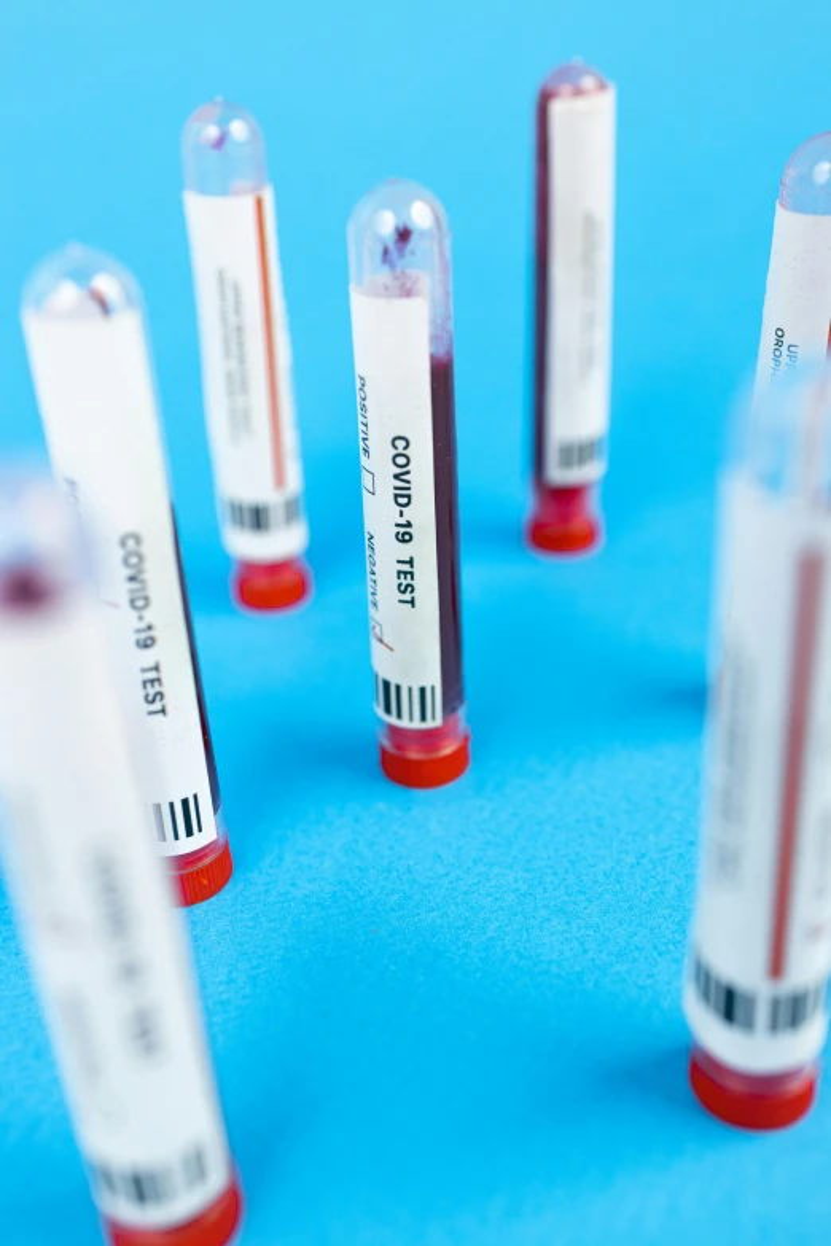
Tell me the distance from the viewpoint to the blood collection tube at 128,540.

~231 mm.

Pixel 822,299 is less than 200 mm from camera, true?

No.

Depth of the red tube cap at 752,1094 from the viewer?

~223 mm.

